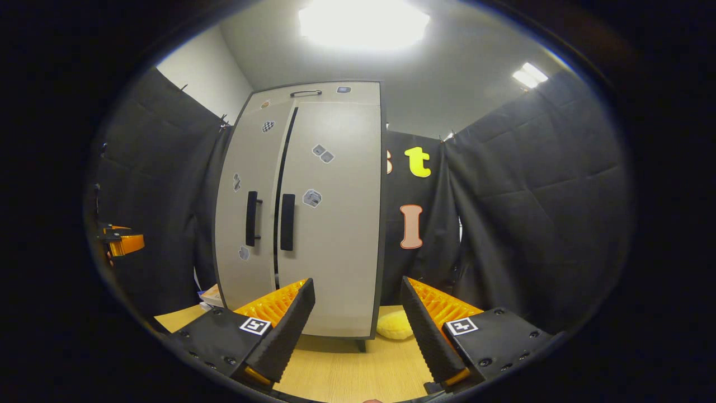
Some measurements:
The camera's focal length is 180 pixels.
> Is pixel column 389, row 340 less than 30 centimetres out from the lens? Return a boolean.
false
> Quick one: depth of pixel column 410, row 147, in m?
roughly 1.278 metres
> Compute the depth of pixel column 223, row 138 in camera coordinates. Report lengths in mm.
roughly 1005 millimetres
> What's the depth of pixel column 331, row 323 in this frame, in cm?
roughly 39.2 centimetres
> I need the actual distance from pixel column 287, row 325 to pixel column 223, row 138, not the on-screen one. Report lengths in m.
roughly 1.540 metres
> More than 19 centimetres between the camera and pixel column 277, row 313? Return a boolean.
false
